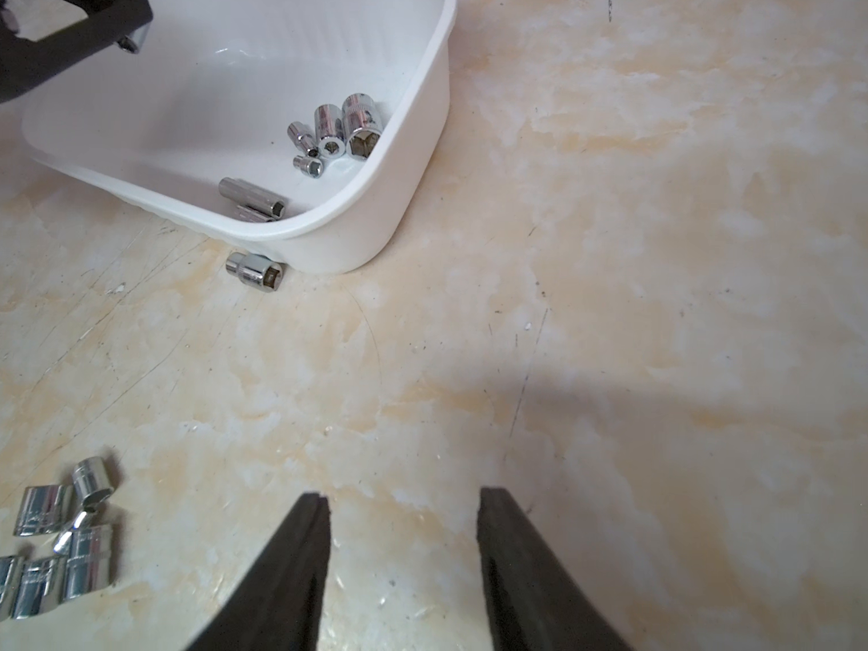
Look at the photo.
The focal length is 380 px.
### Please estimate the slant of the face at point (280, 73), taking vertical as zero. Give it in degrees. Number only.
87

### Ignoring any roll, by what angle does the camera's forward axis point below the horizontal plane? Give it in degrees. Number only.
70

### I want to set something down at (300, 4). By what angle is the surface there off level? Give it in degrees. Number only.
81

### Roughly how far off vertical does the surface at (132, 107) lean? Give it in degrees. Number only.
8

